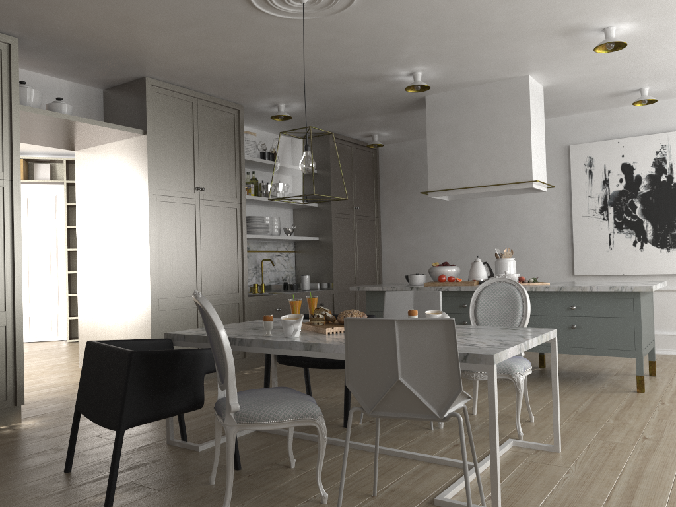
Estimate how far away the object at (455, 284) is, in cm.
479.2
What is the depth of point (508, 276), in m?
4.760
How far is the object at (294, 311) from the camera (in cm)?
298.3
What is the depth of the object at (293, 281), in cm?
629.7
